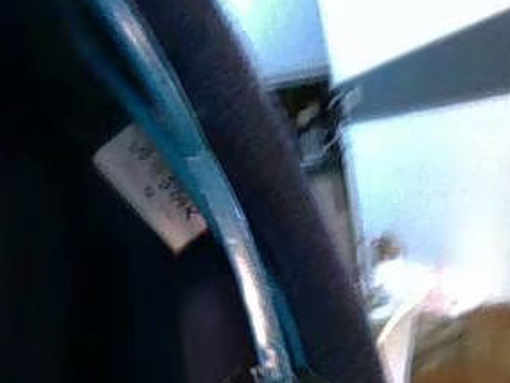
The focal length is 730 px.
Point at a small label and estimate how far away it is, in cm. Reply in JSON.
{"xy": [128, 160], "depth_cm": 12.2}
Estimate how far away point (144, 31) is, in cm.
9.8
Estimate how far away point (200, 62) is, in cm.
10.8
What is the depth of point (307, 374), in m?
0.09
